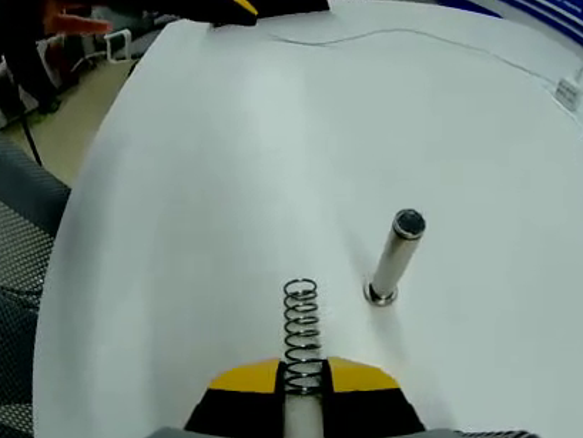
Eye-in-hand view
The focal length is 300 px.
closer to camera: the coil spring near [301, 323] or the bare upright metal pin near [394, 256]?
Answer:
bare upright metal pin
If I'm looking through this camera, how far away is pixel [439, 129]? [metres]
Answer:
0.220
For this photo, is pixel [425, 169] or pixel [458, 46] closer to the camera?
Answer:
pixel [425, 169]
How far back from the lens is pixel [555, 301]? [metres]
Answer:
0.121
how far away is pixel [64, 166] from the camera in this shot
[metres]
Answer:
1.561
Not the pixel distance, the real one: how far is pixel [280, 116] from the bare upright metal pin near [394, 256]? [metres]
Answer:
0.173
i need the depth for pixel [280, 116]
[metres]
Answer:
0.238
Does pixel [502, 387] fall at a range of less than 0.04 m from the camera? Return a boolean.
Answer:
False
